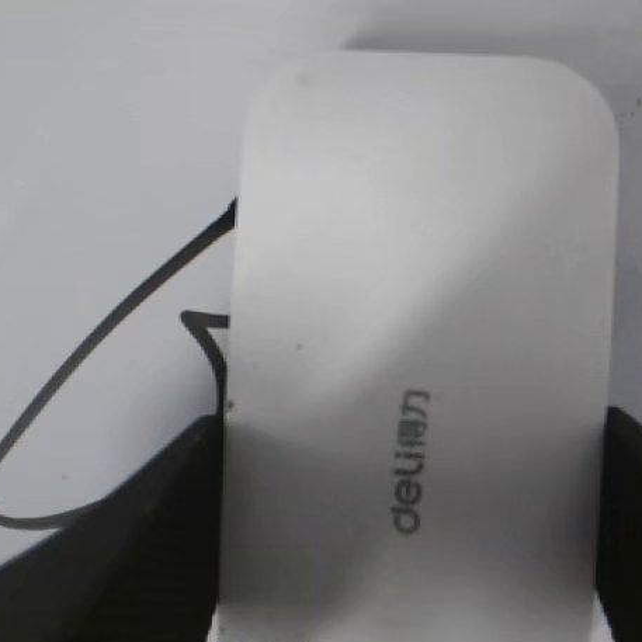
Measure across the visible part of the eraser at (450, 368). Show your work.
True size ≈ 5.9 cm
Opposite edges: (227, 359), (608, 375)
Apparent size = √((608 - 227)² + (375 - 359)²) = 381 px
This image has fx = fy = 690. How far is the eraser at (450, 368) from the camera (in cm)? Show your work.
Distance from the camera = focal length · true size / apparent size = 690 · 5.9 / 381 = 10.7 cm
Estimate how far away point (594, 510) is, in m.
0.109
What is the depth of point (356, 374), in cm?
10.6
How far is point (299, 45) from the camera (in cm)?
13.8
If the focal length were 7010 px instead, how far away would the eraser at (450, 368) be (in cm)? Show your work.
Distance from the camera = focal length · true size / apparent size = 7010 · 5.9 / 381 = 108.6 cm
